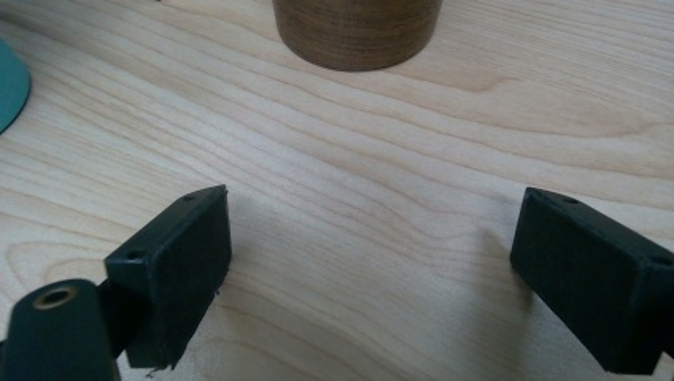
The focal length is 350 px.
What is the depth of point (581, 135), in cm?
12.2
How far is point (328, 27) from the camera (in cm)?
12.0
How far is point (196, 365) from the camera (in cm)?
9.0
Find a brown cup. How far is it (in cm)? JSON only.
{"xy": [350, 35], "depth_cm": 12.1}
